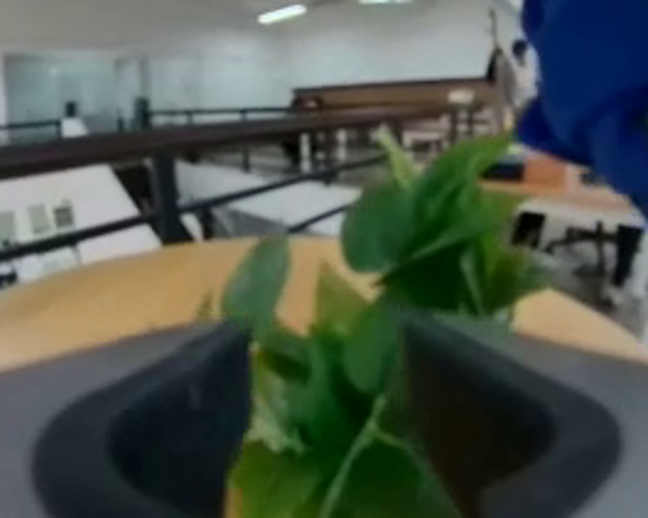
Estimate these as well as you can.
How far away from the viewer does the spot at pixel (374, 352) sit?
Answer: 21.0 centimeters.
How far away from the viewer does the spot at pixel (590, 217) sit?
Answer: 102.8 centimeters.
How far away from the viewer does the spot at pixel (636, 123) sit?
Answer: 11.7 centimeters.
How far away from the viewer does the spot at pixel (440, 204) sit?
Answer: 22.2 centimeters.
How far away from the viewer does the spot at pixel (617, 165) sit?
Answer: 12.3 centimeters.
